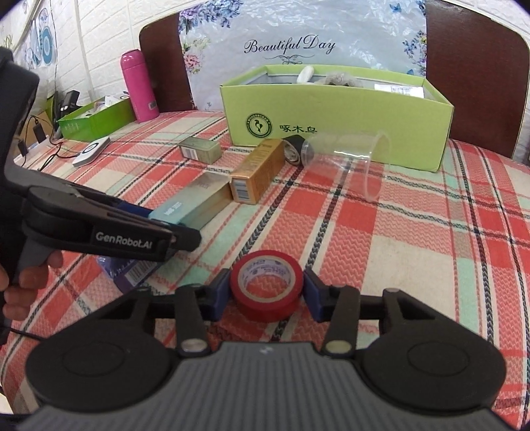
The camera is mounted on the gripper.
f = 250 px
Operator: To crop this photo so the pink bottle @ (133, 62) is cut out but the red tape roll @ (264, 301) stays in, which side should be trimmed: left or right?
Robot: left
Operator: Suppose the picture is reflected across a vertical line. Would the red tape roll @ (264, 301) then sit to the right or left of the pink bottle @ (133, 62)?
Robot: left
